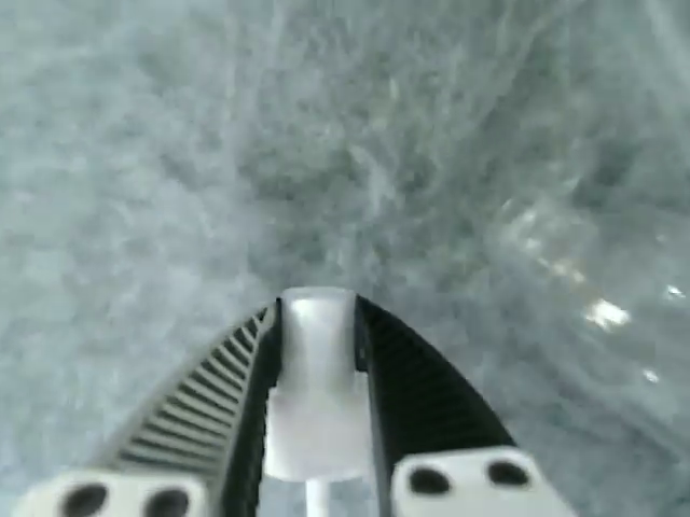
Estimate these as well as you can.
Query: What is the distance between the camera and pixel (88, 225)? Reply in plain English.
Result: The range from the camera to pixel (88, 225) is 14.3 centimetres.
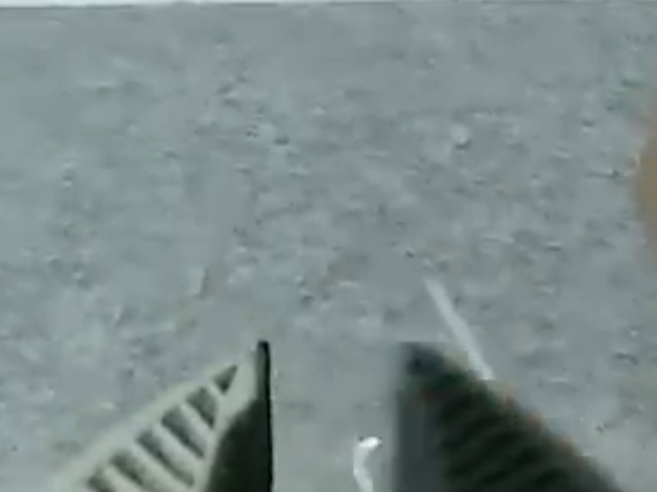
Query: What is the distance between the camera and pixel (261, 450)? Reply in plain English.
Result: The range from the camera to pixel (261, 450) is 12.1 centimetres.
